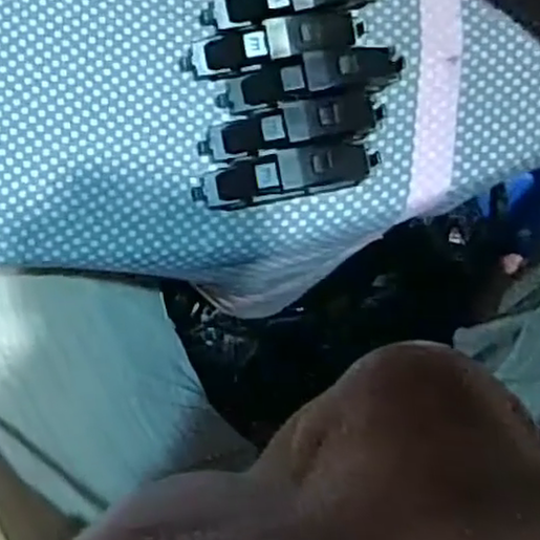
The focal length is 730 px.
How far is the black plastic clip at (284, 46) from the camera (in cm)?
31.9
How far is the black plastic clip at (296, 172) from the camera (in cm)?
31.7
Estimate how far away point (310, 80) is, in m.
0.31
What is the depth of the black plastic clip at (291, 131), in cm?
31.7
